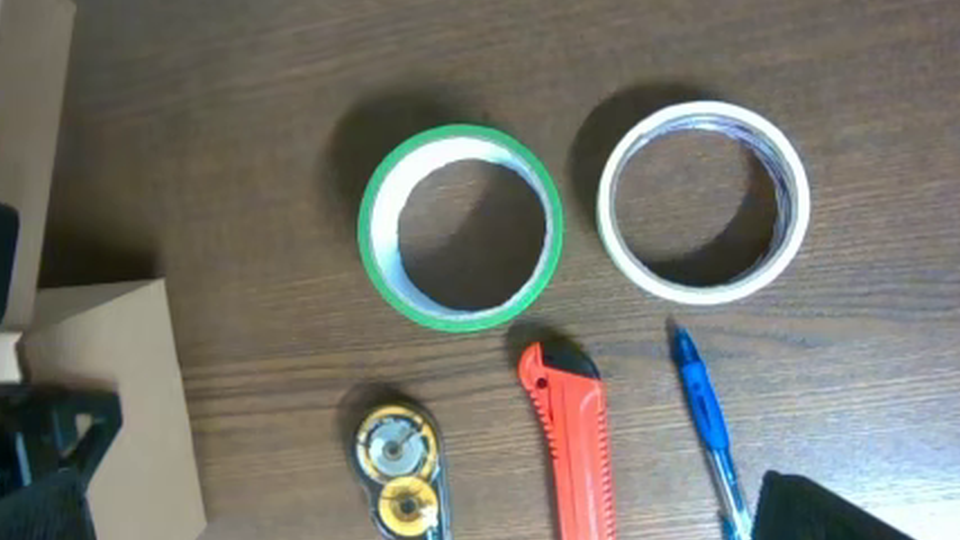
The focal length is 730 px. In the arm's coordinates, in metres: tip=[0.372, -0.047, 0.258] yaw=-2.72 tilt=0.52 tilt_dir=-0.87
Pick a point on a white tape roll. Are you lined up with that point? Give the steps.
White tape roll: pixel (718, 118)
Spot straight below the gripper: (515, 348)
Gap right in the picture ≈ 0.092 m
Gap up in the picture ≈ 0.108 m
Picture right, in the arm's axes = (cos(yaw), sin(yaw)) = (cos(-2.72), sin(-2.72)) = (-0.912, -0.409)
Picture up, in the arm's axes = (-sin(yaw), cos(yaw)) = (0.409, -0.912)
Move = gap right · picture right + gap up · picture up = 0.092 · (-0.912, -0.409) + 0.108 · (0.409, -0.912) = (-0.040, -0.136) m
Goal = tip + move = (0.372, -0.047) + (-0.040, -0.136) = (0.332, -0.183) m
Distance to move = √((-0.040)² + (-0.136)²) = 0.142 m
Lined up (within 0.02 m)? 0.142 ≥ 0.02, so no
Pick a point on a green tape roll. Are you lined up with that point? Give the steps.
Green tape roll: pixel (459, 142)
Spot straight below the gripper: (515, 348)
Gap right in the picture ≈ -0.023 m
Gap up in the picture ≈ 0.093 m
Picture right, in the arm's axes = (cos(yaw), sin(yaw)) = (cos(-2.72), sin(-2.72)) = (-0.912, -0.409)
Picture up, in the arm's axes = (-sin(yaw), cos(yaw)) = (0.409, -0.912)
Move = gap right · picture right + gap up · picture up = -0.023 · (-0.912, -0.409) + 0.093 · (0.409, -0.912) = (0.059, -0.075) m
Goal = tip + move = (0.372, -0.047) + (0.059, -0.075) = (0.431, -0.122) m
Distance to move = √(0.059² + (-0.075)²) = 0.095 m
Lined up (within 0.02 m)? 0.095 ≥ 0.02, so no
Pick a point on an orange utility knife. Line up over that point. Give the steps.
Orange utility knife: pixel (558, 374)
Spot straight below the gripper: (515, 348)
Gap right in the picture ≈ 0.021 m
Gap up in the picture ≈ -0.010 m
Picture right, in the arm's axes = (cos(yaw), sin(yaw)) = (cos(-2.72), sin(-2.72)) = (-0.912, -0.409)
Picture up, in the arm's axes = (-sin(yaw), cos(yaw)) = (0.409, -0.912)
Move = gap right · picture right + gap up · picture up = 0.021 · (-0.912, -0.409) + (-0.010) · (0.409, -0.912) = (-0.023, 0.001) m
Goal = tip + move = (0.372, -0.047) + (-0.023, 0.001) = (0.349, -0.046) m
Distance to move = √((-0.023)² + 0.001²) = 0.023 m
Lined up before the move (within 0.02 m)? 0.023 ≥ 0.02, so no
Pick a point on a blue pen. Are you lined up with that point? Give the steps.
Blue pen: pixel (702, 401)
Spot straight below the gripper: (515, 348)
Gap right in the picture ≈ 0.086 m
Gap up in the picture ≈ -0.022 m
Picture right, in the arm's axes = (cos(yaw), sin(yaw)) = (cos(-2.72), sin(-2.72)) = (-0.912, -0.409)
Picture up, in the arm's axes = (-sin(yaw), cos(yaw)) = (0.409, -0.912)
Move = gap right · picture right + gap up · picture up = 0.086 · (-0.912, -0.409) + (-0.022) · (0.409, -0.912) = (-0.087, -0.015) m
Goal = tip + move = (0.372, -0.047) + (-0.087, -0.015) = (0.285, -0.062) m
Distance to move = √((-0.087)² + (-0.015)²) = 0.088 m
Lined up (within 0.02 m)? 0.088 ≥ 0.02, so no
